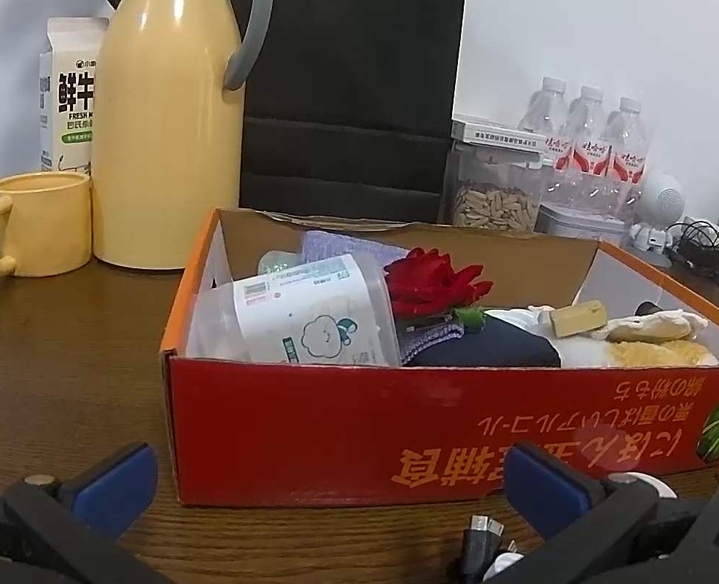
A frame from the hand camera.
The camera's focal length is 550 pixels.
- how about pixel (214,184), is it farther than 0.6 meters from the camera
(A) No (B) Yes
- (A)
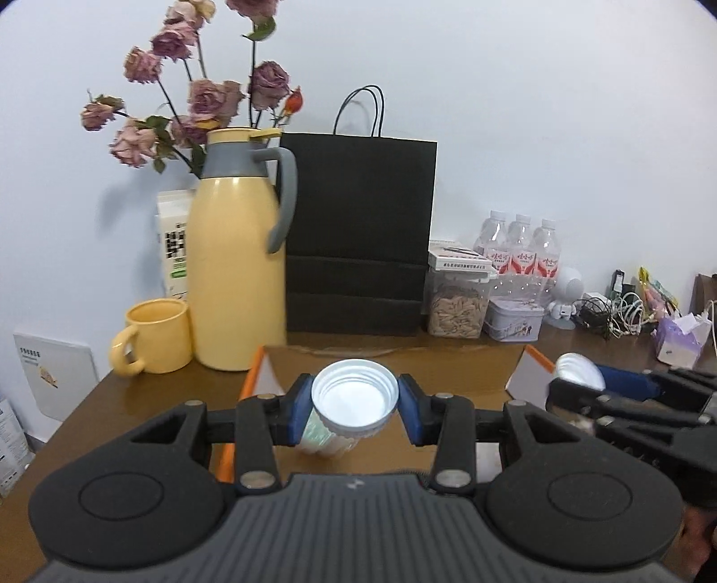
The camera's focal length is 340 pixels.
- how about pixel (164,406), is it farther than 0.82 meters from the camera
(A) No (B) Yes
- (A)
